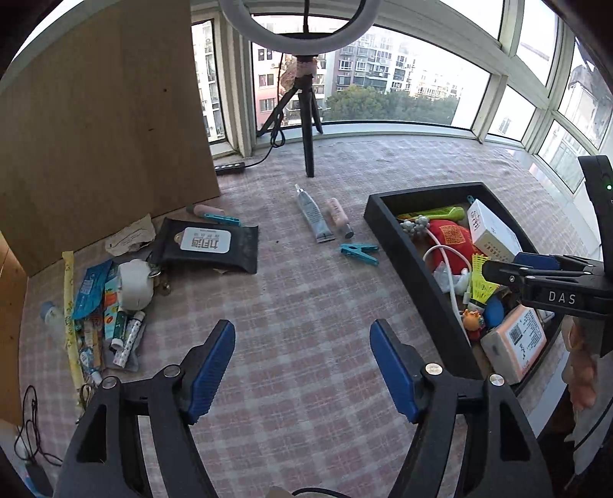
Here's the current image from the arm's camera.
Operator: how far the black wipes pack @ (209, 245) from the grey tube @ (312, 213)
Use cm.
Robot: The straight-line distance between the black wipes pack @ (209, 245) and the grey tube @ (312, 213) is 15.9 centimetres.
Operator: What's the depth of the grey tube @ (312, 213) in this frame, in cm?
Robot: The distance between the lens and the grey tube @ (312, 213) is 35.2 centimetres.
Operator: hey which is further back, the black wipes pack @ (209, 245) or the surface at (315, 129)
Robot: For the black wipes pack @ (209, 245) versus the surface at (315, 129), the deeper object is the surface at (315, 129).
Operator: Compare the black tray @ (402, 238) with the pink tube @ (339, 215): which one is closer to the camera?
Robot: Checking the black tray @ (402, 238) against the pink tube @ (339, 215), the one with less depth is the black tray.
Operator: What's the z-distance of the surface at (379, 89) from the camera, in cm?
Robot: The distance between the lens and the surface at (379, 89) is 47.1 centimetres.
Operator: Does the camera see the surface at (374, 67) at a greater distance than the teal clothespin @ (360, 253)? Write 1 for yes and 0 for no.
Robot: 1
